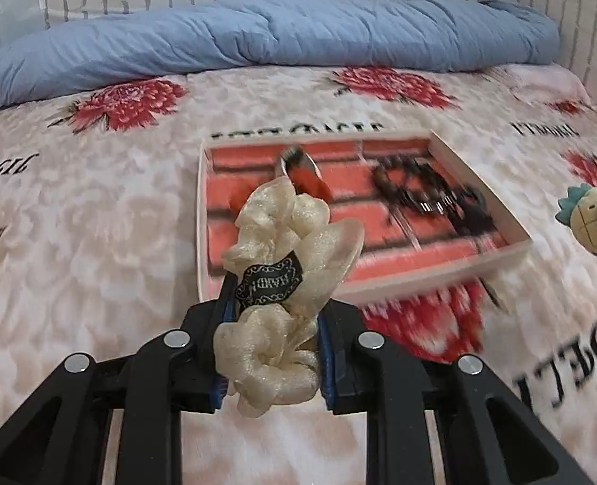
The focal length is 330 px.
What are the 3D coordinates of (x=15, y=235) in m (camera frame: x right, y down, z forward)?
(-0.331, 0.005, 0.285)

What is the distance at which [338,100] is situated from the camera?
563 millimetres

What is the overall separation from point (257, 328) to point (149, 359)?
0.095 feet

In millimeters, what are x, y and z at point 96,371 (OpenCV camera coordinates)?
(-47, 33, 64)

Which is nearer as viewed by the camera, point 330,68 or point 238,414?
point 238,414

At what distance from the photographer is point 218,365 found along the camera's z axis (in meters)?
0.076

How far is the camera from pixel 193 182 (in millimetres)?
375

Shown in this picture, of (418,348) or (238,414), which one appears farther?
(418,348)

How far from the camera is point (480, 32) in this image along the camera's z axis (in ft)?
2.282

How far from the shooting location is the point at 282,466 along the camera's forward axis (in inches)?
7.03

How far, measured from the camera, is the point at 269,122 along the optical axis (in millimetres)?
490

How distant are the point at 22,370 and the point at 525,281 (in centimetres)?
48.0

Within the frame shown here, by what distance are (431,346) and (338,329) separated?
19.5 cm

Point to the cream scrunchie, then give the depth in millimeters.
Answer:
[289,274], 95 millimeters

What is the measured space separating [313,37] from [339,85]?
0.165m

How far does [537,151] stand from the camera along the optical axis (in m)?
0.484

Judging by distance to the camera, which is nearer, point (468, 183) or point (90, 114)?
point (468, 183)

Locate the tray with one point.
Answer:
(508, 243)

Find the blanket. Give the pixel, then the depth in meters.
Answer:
(59, 231), 0.300 meters

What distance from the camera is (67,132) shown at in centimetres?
46.4
